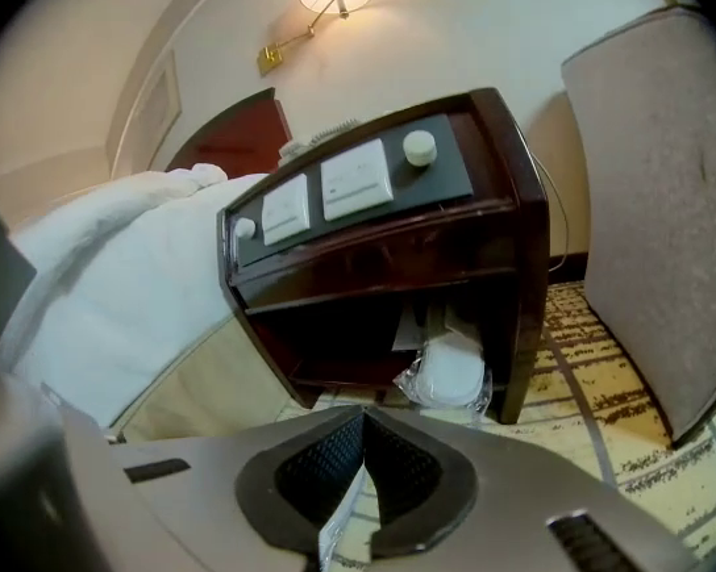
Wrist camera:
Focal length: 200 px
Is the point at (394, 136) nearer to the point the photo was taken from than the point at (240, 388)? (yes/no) yes
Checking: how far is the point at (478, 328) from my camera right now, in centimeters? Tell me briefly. The camera is 30.4 cm from the point at (478, 328).
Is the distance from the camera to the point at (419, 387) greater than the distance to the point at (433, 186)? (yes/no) yes
